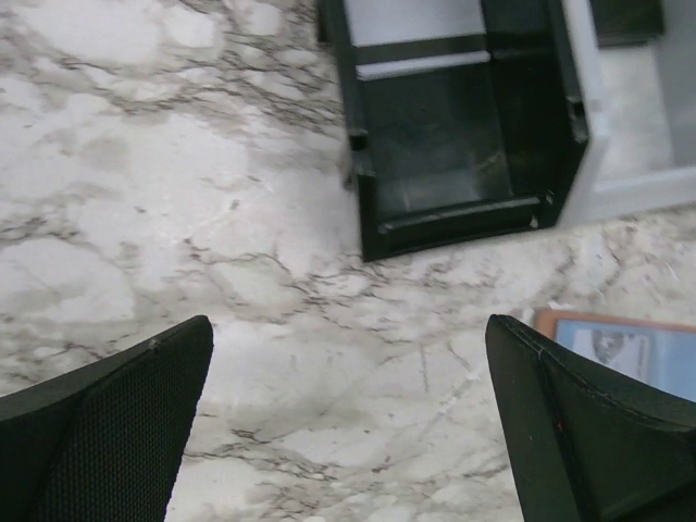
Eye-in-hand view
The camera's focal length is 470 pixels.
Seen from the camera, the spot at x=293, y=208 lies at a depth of 29.6 cm.
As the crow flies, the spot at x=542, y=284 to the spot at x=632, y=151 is 11.2 cm.
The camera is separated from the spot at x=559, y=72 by 23.2 cm.
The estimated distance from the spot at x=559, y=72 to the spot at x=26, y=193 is 30.5 cm.
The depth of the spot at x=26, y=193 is 28.5 cm.
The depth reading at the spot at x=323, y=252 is 29.7 cm.
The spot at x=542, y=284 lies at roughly 30.6 cm from the camera.
